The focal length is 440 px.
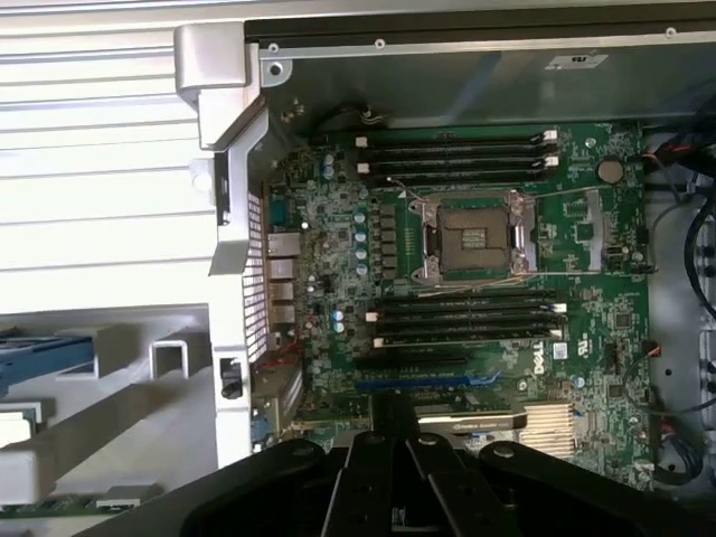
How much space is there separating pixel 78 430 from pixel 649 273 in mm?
438

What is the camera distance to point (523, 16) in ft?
0.68

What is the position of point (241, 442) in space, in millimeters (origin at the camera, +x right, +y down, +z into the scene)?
(-55, 80, 208)

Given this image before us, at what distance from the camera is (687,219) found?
0.36 meters

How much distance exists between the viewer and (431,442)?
109 millimetres

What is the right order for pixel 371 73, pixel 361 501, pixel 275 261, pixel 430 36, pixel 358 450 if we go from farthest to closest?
pixel 275 261 > pixel 371 73 > pixel 430 36 > pixel 358 450 > pixel 361 501

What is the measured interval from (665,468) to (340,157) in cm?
37.8

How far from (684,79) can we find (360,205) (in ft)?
0.75

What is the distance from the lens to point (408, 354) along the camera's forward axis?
1.170 ft

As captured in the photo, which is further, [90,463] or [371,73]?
[90,463]

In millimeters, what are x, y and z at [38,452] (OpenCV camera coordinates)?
(-176, 99, 240)

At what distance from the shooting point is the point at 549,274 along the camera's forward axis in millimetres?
360

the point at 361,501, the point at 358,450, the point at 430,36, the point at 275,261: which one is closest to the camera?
the point at 361,501

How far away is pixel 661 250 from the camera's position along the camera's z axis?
0.37 metres

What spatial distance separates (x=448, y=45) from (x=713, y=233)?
0.28 meters

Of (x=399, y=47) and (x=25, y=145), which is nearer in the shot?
(x=399, y=47)

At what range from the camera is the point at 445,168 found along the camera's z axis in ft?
1.17

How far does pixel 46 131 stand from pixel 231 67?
0.27 metres

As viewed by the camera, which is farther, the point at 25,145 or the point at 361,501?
the point at 25,145

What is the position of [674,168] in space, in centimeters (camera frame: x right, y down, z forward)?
(26.3, -8.7, 36.1)

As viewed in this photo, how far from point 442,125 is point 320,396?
237 millimetres

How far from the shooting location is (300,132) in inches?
13.28

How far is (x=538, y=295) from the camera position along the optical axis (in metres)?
0.35
